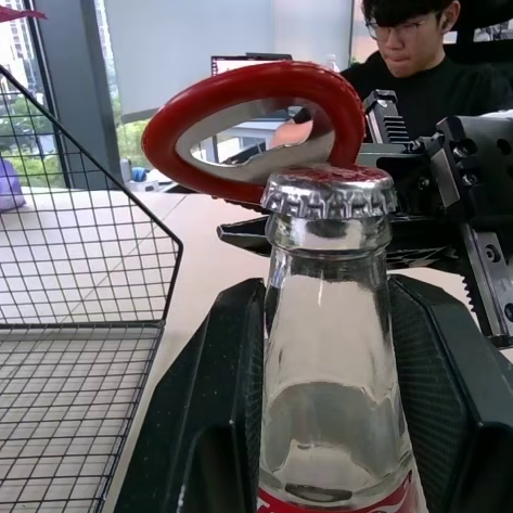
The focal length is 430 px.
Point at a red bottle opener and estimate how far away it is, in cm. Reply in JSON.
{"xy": [230, 98], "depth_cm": 7.8}
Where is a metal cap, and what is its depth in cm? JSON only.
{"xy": [317, 192], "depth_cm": 7.5}
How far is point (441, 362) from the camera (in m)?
0.07
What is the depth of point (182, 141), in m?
0.08
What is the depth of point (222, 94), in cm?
7.7
